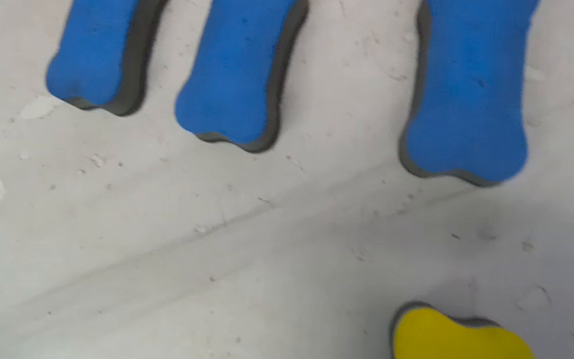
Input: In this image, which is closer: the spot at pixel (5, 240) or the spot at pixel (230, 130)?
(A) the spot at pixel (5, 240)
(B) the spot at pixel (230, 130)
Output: B
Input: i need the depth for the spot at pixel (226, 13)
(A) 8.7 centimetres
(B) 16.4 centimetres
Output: B
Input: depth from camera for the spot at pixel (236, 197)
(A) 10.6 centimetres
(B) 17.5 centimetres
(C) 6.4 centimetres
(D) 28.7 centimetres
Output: B
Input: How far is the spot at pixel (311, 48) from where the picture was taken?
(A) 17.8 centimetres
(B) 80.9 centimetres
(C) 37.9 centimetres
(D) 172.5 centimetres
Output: A
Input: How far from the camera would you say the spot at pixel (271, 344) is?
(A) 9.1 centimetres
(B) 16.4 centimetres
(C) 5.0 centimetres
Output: B
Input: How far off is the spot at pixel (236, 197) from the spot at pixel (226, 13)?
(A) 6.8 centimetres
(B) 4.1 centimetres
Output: A
